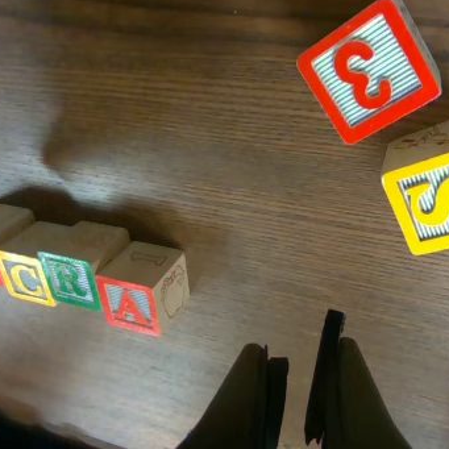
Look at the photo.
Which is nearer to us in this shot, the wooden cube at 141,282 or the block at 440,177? That would be the block.
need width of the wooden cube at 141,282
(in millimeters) Roughly 46 millimeters.
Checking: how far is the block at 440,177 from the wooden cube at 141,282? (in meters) About 0.132 meters apart.
